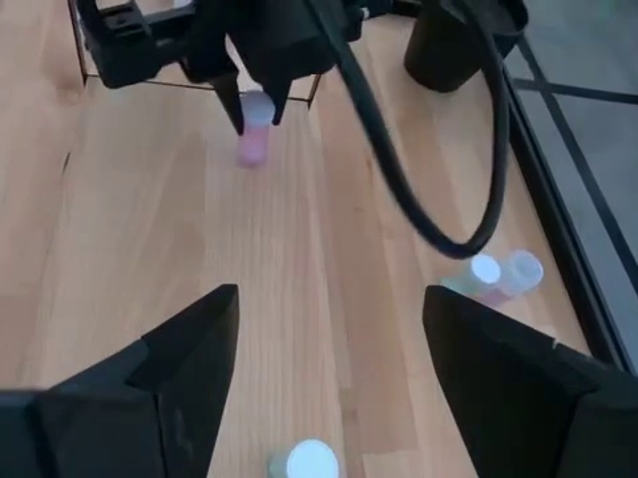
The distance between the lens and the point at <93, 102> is 34.4 cm.
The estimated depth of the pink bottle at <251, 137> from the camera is 33.6 cm.
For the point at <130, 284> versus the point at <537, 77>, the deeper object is the point at <537, 77>.
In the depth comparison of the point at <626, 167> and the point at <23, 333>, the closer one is the point at <23, 333>.
